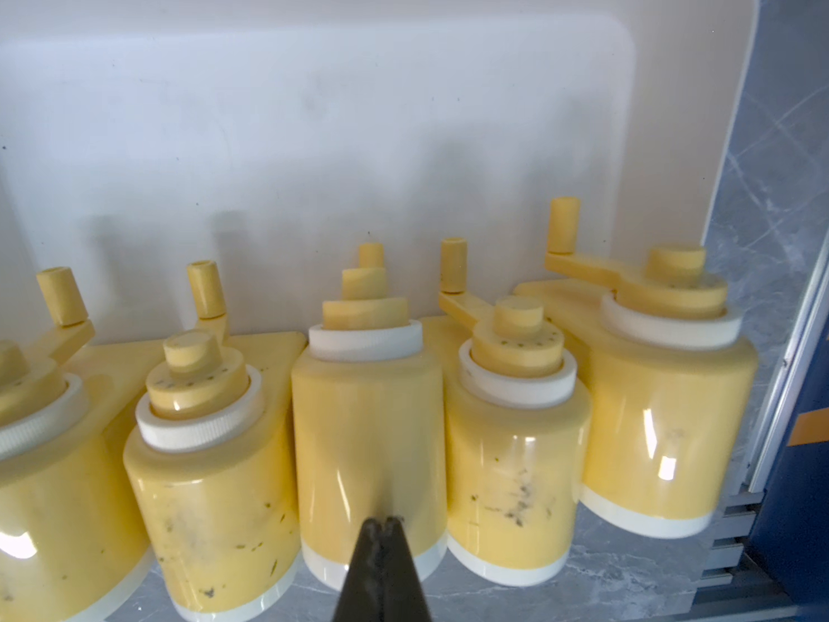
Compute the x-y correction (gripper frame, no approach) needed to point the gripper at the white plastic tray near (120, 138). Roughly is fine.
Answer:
10 centimetres to the left and 8 centimetres up
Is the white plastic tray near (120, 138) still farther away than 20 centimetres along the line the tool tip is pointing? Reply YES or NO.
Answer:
NO
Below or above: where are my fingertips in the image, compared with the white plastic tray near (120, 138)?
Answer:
below
